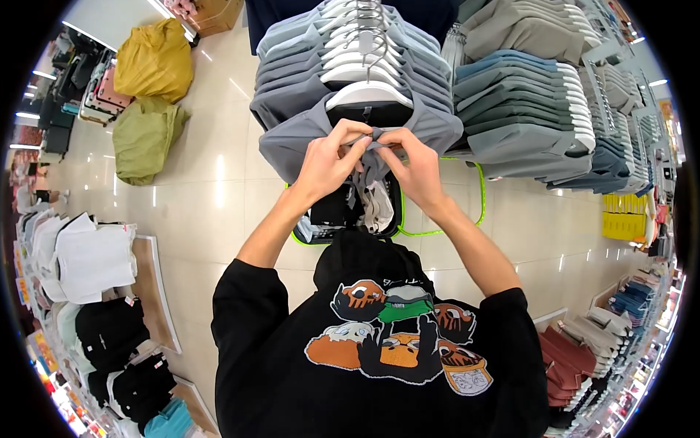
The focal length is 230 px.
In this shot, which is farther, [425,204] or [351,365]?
[425,204]

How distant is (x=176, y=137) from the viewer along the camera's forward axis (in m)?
1.278

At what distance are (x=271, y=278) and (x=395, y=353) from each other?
0.889 ft

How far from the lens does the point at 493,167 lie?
36.82 inches

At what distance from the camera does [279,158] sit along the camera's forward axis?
478 millimetres

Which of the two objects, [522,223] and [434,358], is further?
[522,223]

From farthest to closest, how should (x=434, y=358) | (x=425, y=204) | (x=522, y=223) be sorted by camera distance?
(x=522, y=223) → (x=425, y=204) → (x=434, y=358)

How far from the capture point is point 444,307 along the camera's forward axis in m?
0.385

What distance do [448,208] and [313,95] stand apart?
29.2cm

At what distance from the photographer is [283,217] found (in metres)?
0.340

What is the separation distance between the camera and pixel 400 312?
1.091 feet

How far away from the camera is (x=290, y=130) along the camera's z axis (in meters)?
0.370

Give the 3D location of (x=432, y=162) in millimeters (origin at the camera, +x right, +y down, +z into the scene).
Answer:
(121, -83, 309)

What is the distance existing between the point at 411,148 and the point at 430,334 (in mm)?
256

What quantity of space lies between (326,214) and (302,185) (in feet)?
2.568

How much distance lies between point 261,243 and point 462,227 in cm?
32.5

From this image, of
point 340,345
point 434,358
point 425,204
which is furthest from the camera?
point 425,204

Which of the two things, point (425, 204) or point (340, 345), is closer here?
point (340, 345)

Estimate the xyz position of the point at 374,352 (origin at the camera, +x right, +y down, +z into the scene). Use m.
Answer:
(0.031, 0.166, 0.246)

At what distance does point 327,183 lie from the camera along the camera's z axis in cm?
33.0

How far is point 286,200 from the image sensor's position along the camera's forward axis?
1.126 ft

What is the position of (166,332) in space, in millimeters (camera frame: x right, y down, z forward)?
(-1813, 1126, 1465)

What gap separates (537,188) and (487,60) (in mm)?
1660
